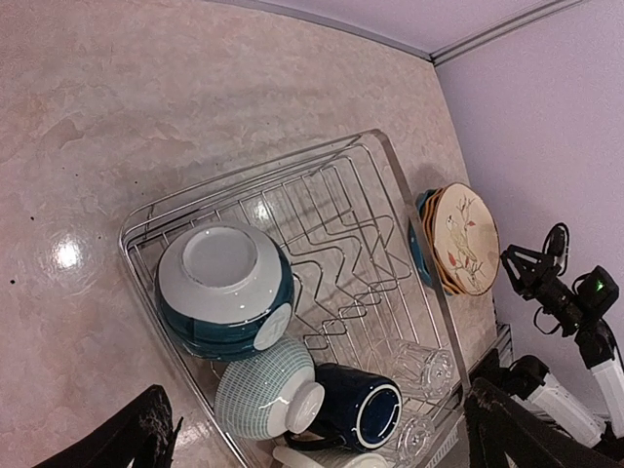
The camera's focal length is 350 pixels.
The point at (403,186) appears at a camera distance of 15 inches.
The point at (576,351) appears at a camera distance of 26 inches.
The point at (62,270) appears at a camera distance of 10 inches.
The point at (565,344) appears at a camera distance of 27 inches.
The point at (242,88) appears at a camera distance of 16 inches.
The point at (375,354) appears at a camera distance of 19 inches.
